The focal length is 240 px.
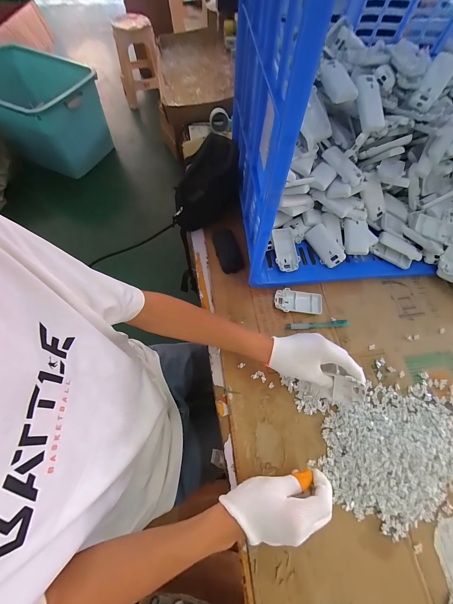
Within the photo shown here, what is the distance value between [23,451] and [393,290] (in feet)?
2.088

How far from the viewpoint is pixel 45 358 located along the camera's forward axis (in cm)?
25.1

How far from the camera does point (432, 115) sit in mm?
433

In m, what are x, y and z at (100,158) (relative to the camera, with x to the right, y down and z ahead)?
(-0.819, -0.934, 1.544)

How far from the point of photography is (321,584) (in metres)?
0.319

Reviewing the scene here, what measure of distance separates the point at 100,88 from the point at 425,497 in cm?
273.2

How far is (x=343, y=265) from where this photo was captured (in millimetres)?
517

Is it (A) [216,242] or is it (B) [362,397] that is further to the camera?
(A) [216,242]

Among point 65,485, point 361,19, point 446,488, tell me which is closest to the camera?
point 65,485

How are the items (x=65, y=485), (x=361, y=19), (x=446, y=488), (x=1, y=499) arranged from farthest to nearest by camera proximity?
1. (x=361, y=19)
2. (x=446, y=488)
3. (x=65, y=485)
4. (x=1, y=499)

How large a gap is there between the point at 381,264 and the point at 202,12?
138.2cm

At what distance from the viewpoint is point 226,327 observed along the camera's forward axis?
0.399 m

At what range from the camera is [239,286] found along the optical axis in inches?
20.32

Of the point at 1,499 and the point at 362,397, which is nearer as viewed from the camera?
the point at 1,499

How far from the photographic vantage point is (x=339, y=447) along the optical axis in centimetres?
38.1

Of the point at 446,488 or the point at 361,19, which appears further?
the point at 361,19

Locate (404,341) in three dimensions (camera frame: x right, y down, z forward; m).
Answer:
(0.347, 0.077, 0.465)

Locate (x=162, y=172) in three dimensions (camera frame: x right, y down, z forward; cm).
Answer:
(-45.1, -90.9, 166.9)

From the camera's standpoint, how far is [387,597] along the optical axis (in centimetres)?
31.4

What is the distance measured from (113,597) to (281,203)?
61.1cm

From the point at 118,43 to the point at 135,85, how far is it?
0.955 feet

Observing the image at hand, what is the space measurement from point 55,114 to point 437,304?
1.818m

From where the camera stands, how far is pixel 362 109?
449 mm
